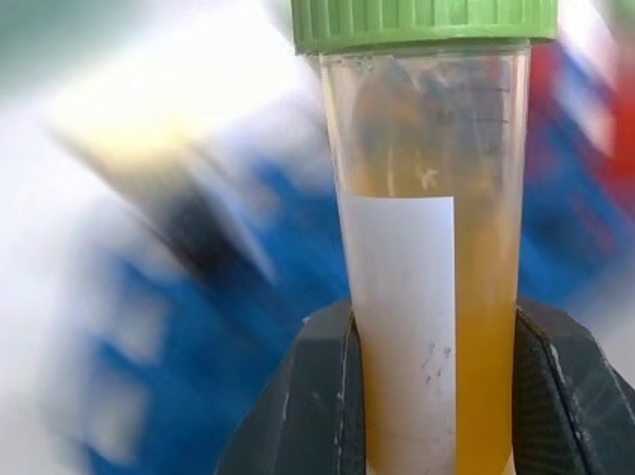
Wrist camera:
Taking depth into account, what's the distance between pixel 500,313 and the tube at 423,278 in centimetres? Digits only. 1.3
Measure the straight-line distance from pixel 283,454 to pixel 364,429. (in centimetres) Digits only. 2.3
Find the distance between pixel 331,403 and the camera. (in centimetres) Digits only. 6.7
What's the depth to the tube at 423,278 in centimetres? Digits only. 7.3
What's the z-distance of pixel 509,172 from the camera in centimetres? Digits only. 7.4
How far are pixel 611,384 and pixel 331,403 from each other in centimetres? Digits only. 3.2
